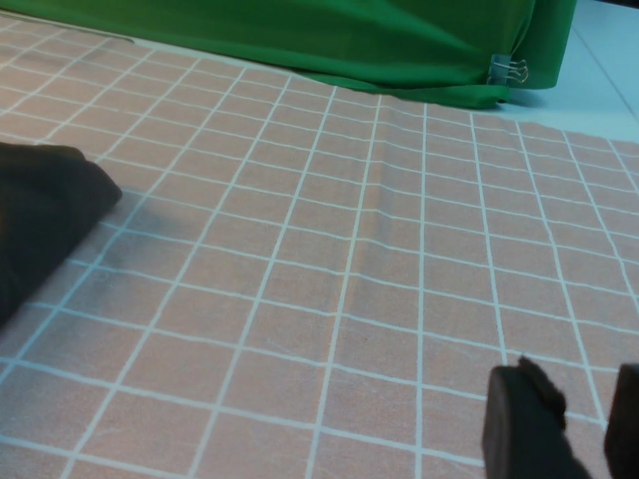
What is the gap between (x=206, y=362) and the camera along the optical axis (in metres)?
0.306

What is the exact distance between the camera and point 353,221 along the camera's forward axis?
1.414 ft

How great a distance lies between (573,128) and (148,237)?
46.8cm

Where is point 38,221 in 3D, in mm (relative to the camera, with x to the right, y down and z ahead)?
(-152, -9, 337)

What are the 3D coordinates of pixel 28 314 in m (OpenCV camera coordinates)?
(-0.148, 0.038, 0.317)

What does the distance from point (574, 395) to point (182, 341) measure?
211mm

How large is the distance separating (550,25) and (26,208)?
0.531 m

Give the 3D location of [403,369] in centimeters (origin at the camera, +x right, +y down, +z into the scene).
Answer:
(4.5, 7.0, 32.0)

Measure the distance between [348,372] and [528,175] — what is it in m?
0.304

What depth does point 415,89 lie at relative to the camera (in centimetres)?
64.4

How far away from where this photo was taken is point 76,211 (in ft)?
1.187

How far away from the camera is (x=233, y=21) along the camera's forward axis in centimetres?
64.4

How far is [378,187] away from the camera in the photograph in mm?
476

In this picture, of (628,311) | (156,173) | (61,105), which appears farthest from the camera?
(61,105)

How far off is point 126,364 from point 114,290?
56 millimetres

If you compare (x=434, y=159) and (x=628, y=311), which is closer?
(x=628, y=311)

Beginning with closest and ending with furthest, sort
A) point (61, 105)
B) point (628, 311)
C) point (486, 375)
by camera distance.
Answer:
point (486, 375)
point (628, 311)
point (61, 105)

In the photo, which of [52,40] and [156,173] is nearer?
[156,173]

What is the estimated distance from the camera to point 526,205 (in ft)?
1.600

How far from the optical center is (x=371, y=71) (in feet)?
2.107

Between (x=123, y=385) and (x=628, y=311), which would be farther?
(x=628, y=311)

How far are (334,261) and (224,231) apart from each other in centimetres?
7.5

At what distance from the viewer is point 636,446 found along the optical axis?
9.2cm
